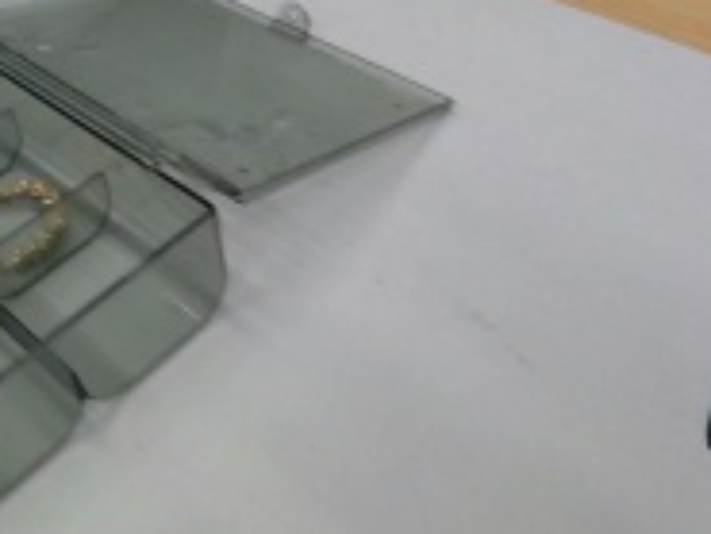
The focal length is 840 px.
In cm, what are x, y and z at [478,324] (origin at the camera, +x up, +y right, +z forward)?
(-1.8, 3.8, 27.2)

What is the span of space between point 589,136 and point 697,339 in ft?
0.32

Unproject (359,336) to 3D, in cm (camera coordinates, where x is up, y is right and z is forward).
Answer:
(-2.2, 0.1, 26.9)

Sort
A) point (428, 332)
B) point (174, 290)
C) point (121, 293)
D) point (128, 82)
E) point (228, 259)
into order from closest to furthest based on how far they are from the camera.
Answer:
point (121, 293)
point (174, 290)
point (428, 332)
point (228, 259)
point (128, 82)

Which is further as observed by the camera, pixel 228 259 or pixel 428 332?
pixel 228 259

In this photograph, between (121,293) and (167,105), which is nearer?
(121,293)

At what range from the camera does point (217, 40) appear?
1.241 ft

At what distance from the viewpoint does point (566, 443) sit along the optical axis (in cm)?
24.4

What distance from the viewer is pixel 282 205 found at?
0.31 metres

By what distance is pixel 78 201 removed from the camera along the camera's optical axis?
0.28 m

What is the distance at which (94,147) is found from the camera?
0.916 ft

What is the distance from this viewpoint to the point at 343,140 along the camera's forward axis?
32.8cm

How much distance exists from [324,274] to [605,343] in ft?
0.30

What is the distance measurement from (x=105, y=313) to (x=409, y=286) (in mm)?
103

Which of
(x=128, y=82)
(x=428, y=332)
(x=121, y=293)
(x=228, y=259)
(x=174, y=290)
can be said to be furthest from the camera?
(x=128, y=82)

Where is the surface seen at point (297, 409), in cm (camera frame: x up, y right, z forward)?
(-4.2, -1.8, 25.2)

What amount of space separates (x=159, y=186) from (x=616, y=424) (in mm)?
153

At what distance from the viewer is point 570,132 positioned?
331mm

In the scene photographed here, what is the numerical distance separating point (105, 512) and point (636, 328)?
16.9 centimetres

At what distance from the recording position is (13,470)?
23.3 cm

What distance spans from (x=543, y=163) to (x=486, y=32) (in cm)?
8.8

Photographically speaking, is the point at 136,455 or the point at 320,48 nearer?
the point at 136,455

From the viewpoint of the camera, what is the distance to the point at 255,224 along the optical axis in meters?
0.30
